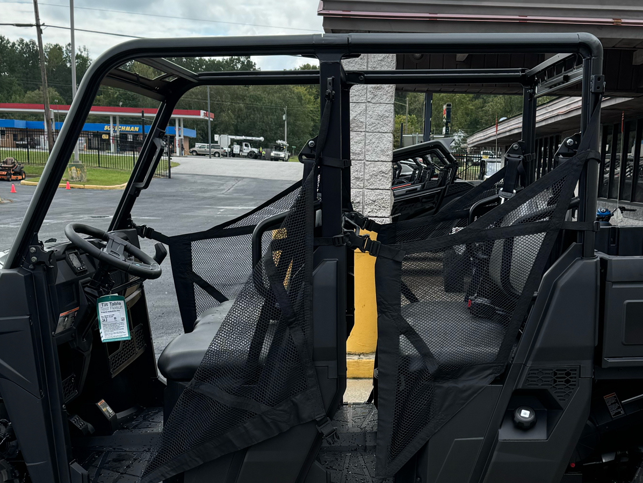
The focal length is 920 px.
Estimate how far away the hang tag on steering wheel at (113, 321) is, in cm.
352.3
